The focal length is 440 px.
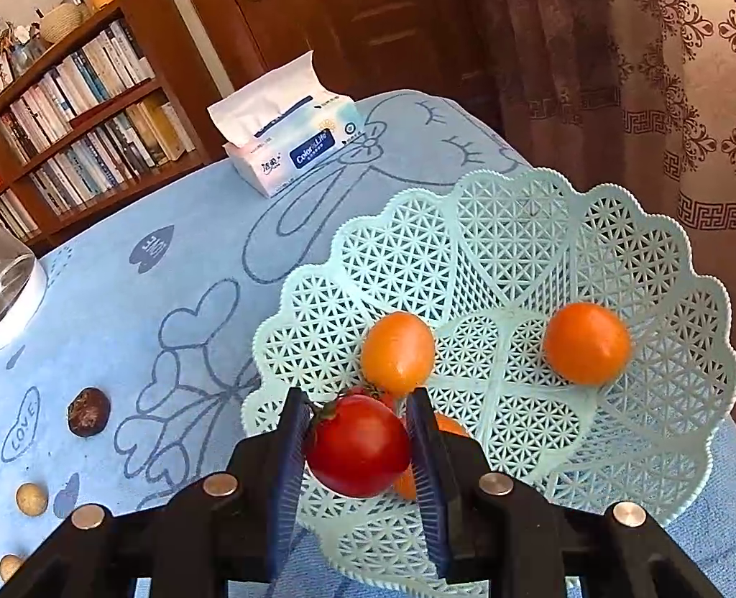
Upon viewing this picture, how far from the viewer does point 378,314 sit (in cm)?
25.1

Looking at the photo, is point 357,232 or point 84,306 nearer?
point 357,232

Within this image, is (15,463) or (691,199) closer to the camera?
(15,463)

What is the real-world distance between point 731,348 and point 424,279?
174 millimetres

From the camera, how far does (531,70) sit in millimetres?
784

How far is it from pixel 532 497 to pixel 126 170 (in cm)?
149.9

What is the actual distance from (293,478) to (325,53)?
4.266ft

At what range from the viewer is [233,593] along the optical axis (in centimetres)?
17.6

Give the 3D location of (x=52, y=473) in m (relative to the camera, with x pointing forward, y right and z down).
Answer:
(0.264, -0.248, 0.140)

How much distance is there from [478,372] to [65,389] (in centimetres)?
34.8

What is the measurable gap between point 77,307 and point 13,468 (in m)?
0.195

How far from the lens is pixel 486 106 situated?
1.219m

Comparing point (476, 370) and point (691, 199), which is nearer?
point (476, 370)

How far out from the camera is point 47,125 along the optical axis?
43.45 inches

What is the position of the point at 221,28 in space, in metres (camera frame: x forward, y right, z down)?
(1.085, -0.432, -0.805)

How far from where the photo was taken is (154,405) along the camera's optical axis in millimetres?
280

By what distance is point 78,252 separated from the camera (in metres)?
0.508

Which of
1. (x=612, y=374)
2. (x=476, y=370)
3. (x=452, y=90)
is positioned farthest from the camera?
(x=452, y=90)

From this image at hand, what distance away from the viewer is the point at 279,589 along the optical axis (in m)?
0.174

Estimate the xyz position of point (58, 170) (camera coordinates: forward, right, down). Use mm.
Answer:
(1229, -1085, -449)

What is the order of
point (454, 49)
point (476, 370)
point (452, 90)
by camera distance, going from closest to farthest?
1. point (476, 370)
2. point (454, 49)
3. point (452, 90)

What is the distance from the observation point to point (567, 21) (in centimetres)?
64.1

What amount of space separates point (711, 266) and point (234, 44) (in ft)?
4.318
